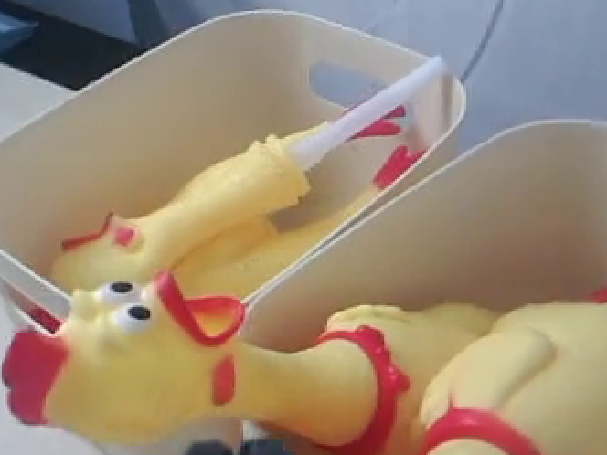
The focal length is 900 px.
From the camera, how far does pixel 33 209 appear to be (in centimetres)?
46.9

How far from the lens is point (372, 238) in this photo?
41.0 cm

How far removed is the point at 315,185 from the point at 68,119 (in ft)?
0.478

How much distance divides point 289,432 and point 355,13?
19.40 inches

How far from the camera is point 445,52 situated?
2.352 ft

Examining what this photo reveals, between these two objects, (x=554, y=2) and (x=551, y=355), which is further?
(x=554, y=2)

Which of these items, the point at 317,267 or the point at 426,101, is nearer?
the point at 317,267

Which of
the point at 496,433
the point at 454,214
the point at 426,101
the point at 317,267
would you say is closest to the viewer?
the point at 496,433

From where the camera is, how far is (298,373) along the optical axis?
1.021ft

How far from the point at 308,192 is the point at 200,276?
0.085m

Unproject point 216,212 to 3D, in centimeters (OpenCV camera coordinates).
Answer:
(-4.6, -0.8, 47.5)

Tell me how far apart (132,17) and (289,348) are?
84.3 cm

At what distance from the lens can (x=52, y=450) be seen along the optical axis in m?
0.477

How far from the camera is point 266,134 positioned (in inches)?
22.80

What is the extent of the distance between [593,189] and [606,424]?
19.2cm

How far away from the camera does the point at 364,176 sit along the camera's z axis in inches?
20.93

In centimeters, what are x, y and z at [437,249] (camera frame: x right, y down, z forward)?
(6.6, 1.1, 45.3)

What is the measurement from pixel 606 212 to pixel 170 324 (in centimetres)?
30.5

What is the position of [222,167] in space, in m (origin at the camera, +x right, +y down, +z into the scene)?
(-0.045, -0.033, 0.493)

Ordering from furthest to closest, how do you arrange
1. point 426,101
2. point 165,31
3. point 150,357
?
point 165,31, point 426,101, point 150,357

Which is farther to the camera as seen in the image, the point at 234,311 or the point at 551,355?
the point at 551,355

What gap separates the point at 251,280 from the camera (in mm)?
487

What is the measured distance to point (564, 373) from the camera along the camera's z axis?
1.052ft
